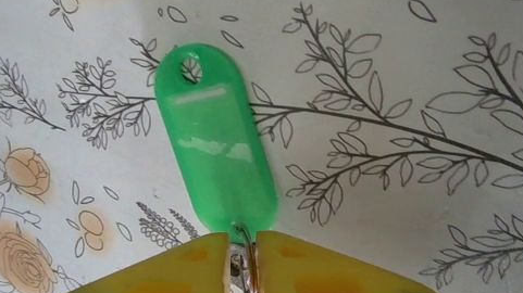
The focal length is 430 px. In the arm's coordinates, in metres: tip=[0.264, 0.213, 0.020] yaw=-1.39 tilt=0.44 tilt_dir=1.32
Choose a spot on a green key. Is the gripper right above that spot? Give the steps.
Green key: pixel (213, 144)
Going straight down, the gripper lands at: (258, 228)
Error right in the image ≈ -0.009 m
Error up in the image ≈ 0.022 m
Image right, in the arm's axes = (cos(yaw), sin(yaw)) = (cos(-1.39), sin(-1.39)) = (0.180, -0.984)
Image up, in the arm's axes = (-sin(yaw), cos(yaw)) = (0.984, 0.180)
Move = error right × image right + error up × image up = -0.009 × (0.180, -0.984) + 0.022 × (0.984, 0.180) = (0.020, 0.013) m
Goal = tip + move = (0.264, 0.213) + (0.020, 0.013) = (0.284, 0.226) m
Distance to move = √(0.020² + 0.013²) = 0.024 m
Lined up (within 0.02 m)? 0.024 ≥ 0.02, so no
